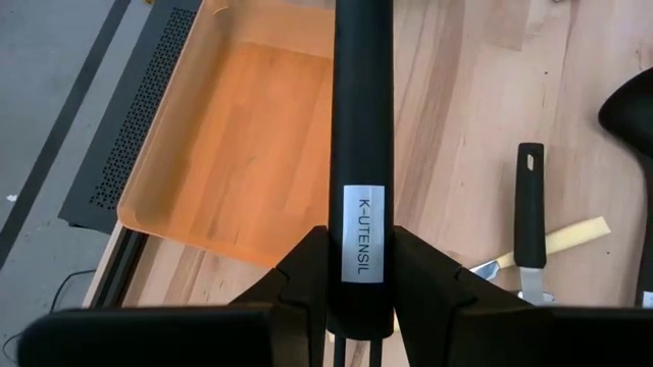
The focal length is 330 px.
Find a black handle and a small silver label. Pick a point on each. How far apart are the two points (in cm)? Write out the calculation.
Black handle: pixel (529, 190), depth ≈ 31.2 cm
Small silver label: pixel (363, 203), depth ≈ 9.5 cm
Gap across the image ≈ 18.0 cm
Depth gap = 31.2 − 9.5 = 21.7 cm
Straight-line distance = √(gap across the image² + depth gap²) = √(18.0² + 21.7²) = 28.2 cm
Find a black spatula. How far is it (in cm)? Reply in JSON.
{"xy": [626, 110], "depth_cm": 32.3}
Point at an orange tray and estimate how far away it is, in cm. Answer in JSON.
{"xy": [225, 193], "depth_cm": 35.9}
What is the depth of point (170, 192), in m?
0.352
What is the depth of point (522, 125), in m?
0.357
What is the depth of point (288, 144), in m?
0.368
